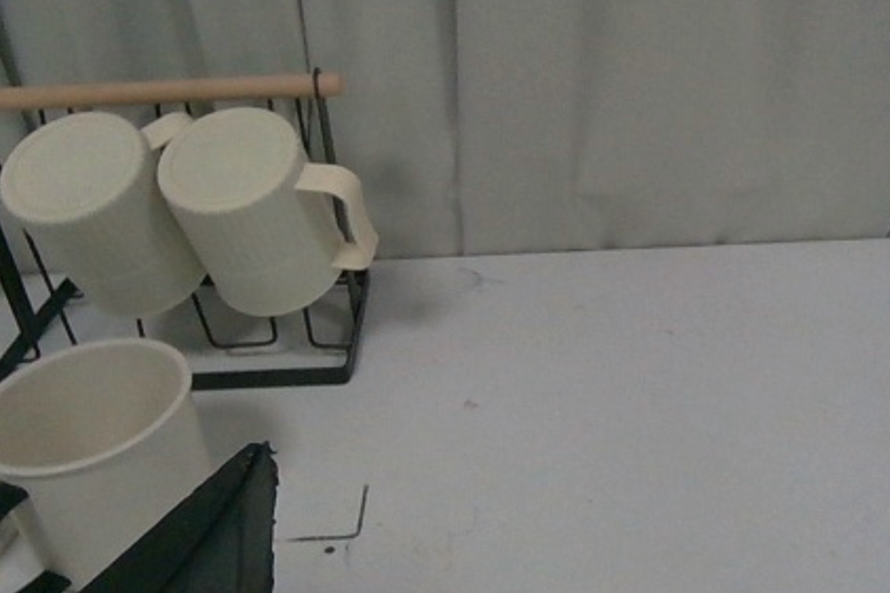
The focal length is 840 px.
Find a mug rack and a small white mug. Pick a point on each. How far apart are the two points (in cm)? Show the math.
Mug rack: at (306, 91), depth ≈ 48.9 cm
Small white mug: at (76, 184), depth ≈ 42.5 cm
Gap across the image ≈ 11.8 cm
Depth gap = 48.9 − 42.5 = 6.4 cm
Distance = √(gap across the image² + depth gap²) = √(11.8² + 6.4²) = 13.4 cm
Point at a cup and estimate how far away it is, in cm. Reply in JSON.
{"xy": [104, 471], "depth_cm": 35.2}
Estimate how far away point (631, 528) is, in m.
0.425
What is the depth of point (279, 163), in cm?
43.8
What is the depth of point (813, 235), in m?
0.672
